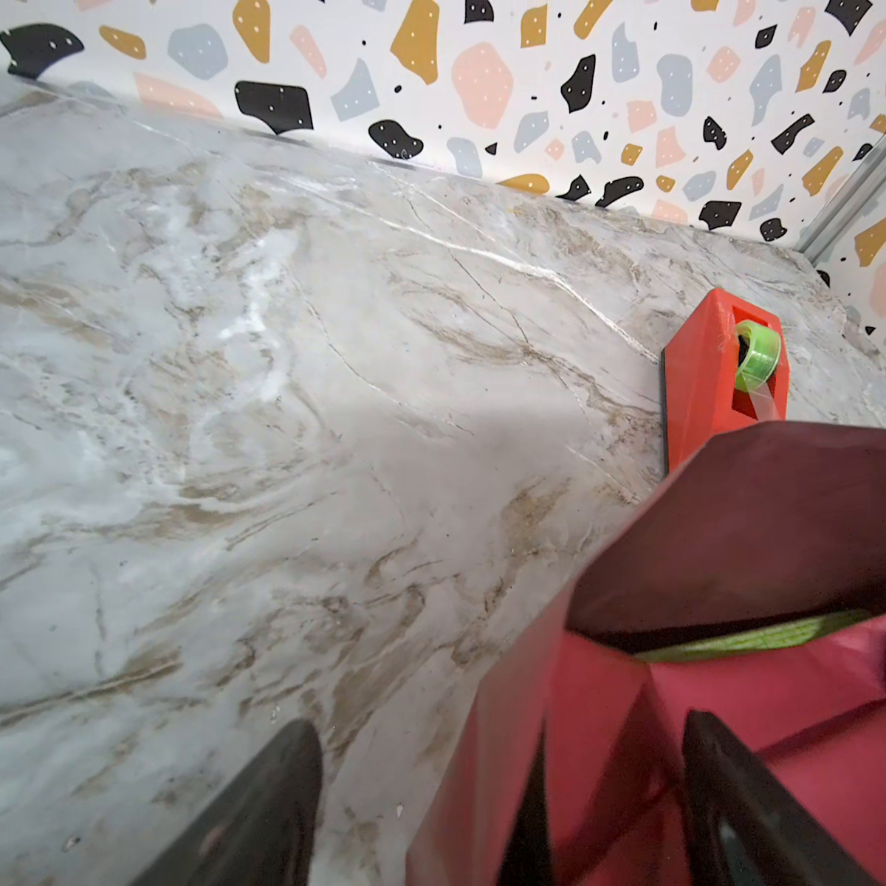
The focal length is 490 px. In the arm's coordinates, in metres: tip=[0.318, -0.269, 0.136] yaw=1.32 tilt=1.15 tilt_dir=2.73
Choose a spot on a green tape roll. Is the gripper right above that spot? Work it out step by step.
Green tape roll: at (761, 340)
Spot straight below the gripper: (389, 815)
Gap right in the picture ≈ 0.194 m
Gap up in the picture ≈ 0.238 m
Picture right, in the arm's axes = (cos(yaw), sin(yaw)) = (cos(1.32), sin(1.32)) = (0.248, 0.969)
Picture up, in the arm's axes = (-sin(yaw), cos(yaw)) = (-0.969, 0.248)
Move = gap right × picture right + gap up × picture up = 0.194 × (0.248, 0.969) + 0.238 × (-0.969, 0.248) = (-0.183, 0.247) m
New position = tip + move = (0.318, -0.269) + (-0.183, 0.247) = (0.135, -0.022) m
Distance to move = √((-0.183)² + 0.247²) = 0.307 m
Lined up (within 0.02 m)? 0.307 ≥ 0.02, so no
